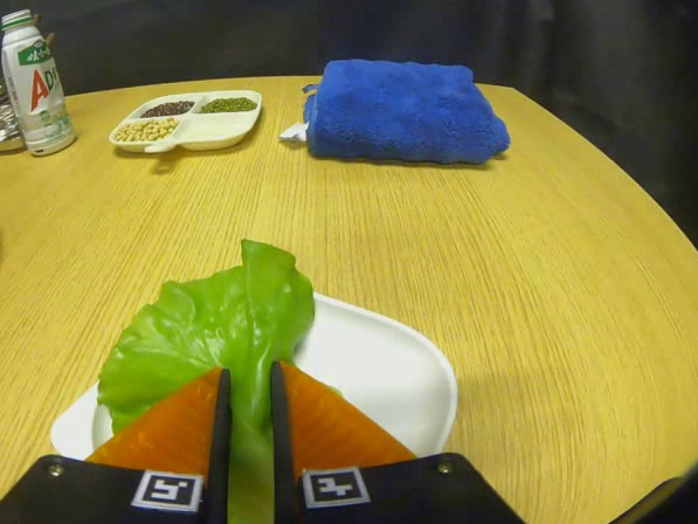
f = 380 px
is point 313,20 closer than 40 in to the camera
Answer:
Yes.
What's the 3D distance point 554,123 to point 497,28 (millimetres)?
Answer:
Close to 294 mm.
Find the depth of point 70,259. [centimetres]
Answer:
About 21.3 cm.
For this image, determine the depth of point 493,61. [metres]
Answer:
Point 493,61 sits about 0.633 m away.
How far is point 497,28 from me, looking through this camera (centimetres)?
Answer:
Point 497,28 sits about 58.4 cm away.
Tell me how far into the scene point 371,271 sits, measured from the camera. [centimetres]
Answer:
Around 23.3 cm.
